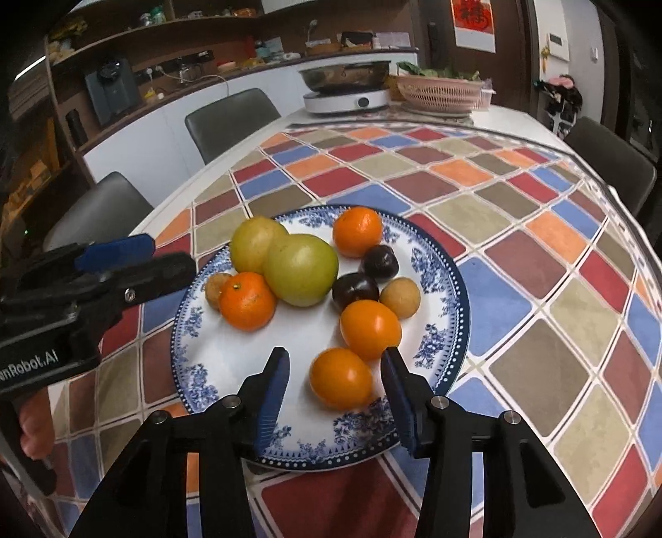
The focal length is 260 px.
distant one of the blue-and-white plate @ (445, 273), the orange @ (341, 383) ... The blue-and-white plate
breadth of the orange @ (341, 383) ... 3cm
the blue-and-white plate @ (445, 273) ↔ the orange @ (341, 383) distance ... 10cm
